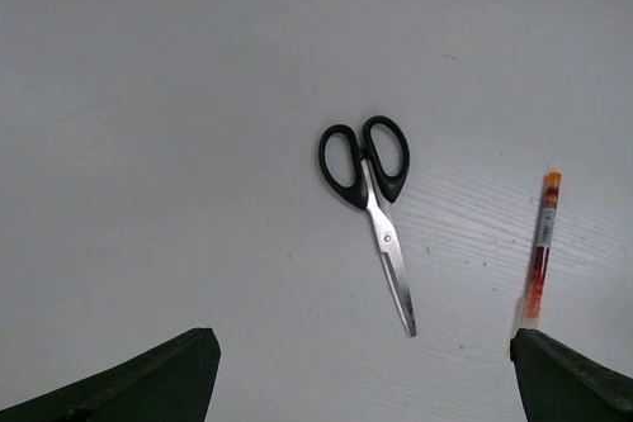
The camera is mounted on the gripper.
Measured from the camera, the red pen at pixel (x=541, y=246) is thirty-seven centimetres away.
Measured from the camera, the scissors at pixel (x=371, y=208) is thirty-five centimetres away.
The left/right displacement of the red pen at pixel (x=541, y=246) relative to the tool tip is twelve centimetres to the right.
